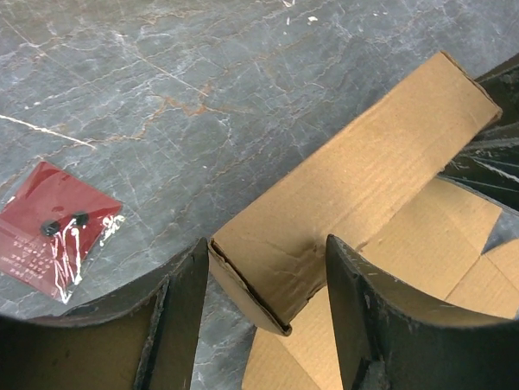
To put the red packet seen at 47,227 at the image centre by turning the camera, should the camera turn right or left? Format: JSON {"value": "left"}
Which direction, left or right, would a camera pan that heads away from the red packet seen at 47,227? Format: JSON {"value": "right"}
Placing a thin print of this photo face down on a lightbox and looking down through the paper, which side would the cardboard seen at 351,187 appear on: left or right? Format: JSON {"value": "left"}
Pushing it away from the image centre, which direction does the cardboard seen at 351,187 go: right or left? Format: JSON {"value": "right"}
